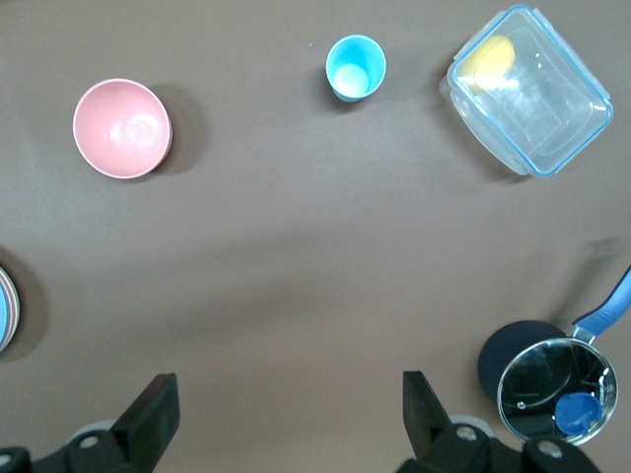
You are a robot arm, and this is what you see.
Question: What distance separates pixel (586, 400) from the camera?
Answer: From the lens, pixel (586, 400) is about 50.0 centimetres away.

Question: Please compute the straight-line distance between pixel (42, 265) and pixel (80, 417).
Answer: The distance of pixel (42, 265) from pixel (80, 417) is about 26.7 centimetres.

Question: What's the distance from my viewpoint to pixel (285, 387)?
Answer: The distance from the camera to pixel (285, 387) is 63.4 centimetres.

